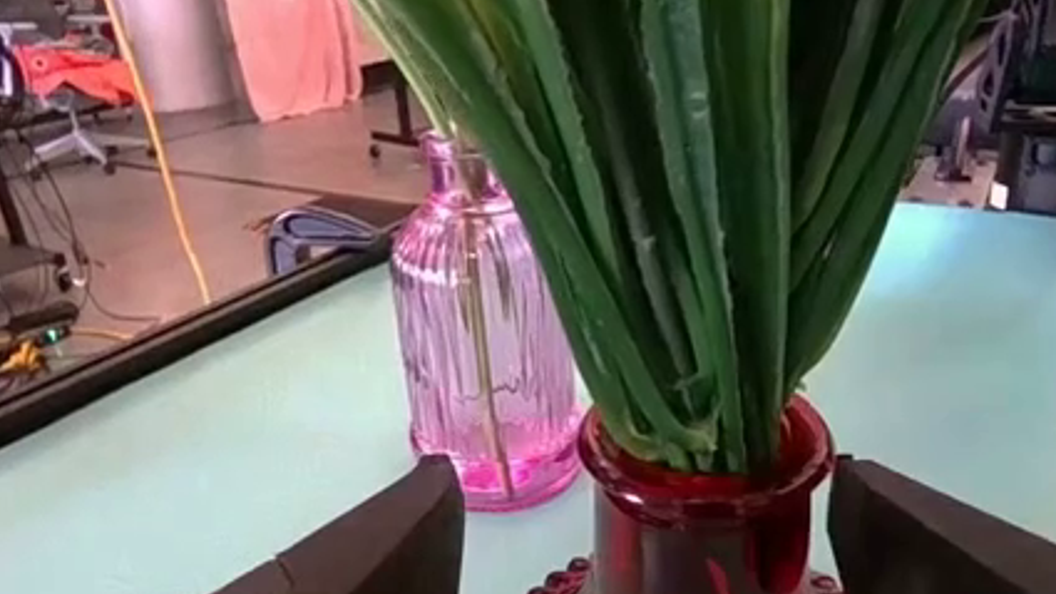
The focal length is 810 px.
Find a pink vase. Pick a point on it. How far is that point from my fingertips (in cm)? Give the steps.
Where the fingertips would meet: pixel (653, 491), depth: about 11.0 cm
Pink vase: pixel (490, 388), depth: about 26.5 cm
Ahead = object depth - fingertip depth = 26.5 - 11.0 = 15.5 cm
Right of the fingertips: about -3.9 cm
Down from the fingertips: about -0.6 cm
Distance = sqrt(ahead^2 + right^2 + down^2) = sqrt(15.5^2 + (-3.9)^2 + (-0.6)^2) = 16.0 cm
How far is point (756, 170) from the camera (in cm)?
7.1
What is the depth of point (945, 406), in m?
0.33
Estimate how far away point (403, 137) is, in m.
4.08
